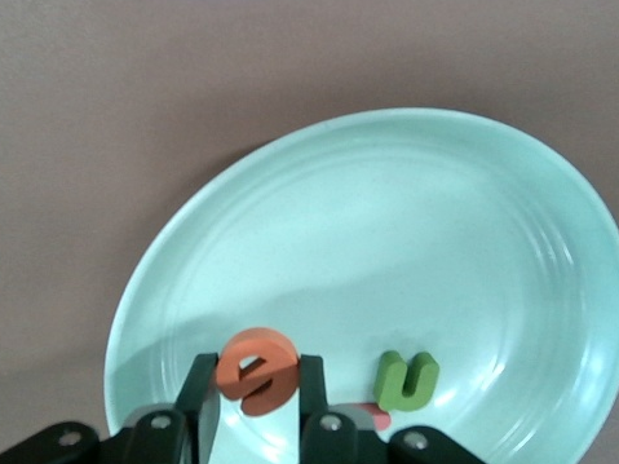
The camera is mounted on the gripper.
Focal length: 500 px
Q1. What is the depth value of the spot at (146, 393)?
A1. Close to 181 mm.

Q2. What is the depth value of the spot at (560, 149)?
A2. Close to 197 mm.

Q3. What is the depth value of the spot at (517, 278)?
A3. Close to 203 mm.

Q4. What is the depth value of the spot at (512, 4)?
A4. Close to 175 mm.

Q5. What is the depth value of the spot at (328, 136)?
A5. Close to 160 mm.

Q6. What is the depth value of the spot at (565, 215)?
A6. Close to 185 mm.

